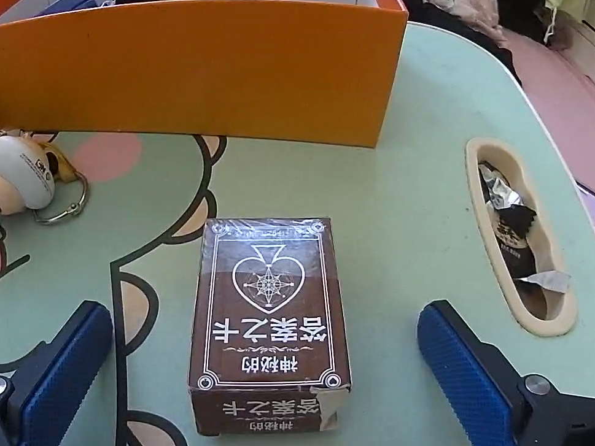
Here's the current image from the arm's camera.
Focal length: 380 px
Q1. What's the camera depth reading for the card box? Measure in inches. Number only.
A1. 3.6

Q2. I'd like to know the width of the card box. Measure in inches. Number only.
A2. 1.5

